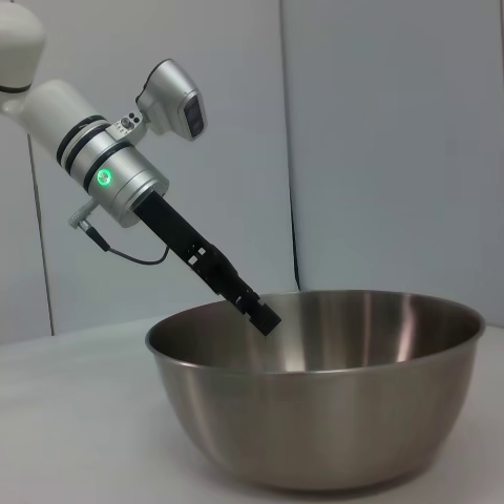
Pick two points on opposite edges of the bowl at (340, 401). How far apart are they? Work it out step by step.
Actual span: about 18.0 cm
Opposite edges: (166, 390), (466, 390)
Span in the image = 466 - 166 = 300 px
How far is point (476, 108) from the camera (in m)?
0.681
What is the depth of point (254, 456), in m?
0.372
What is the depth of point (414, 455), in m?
0.371
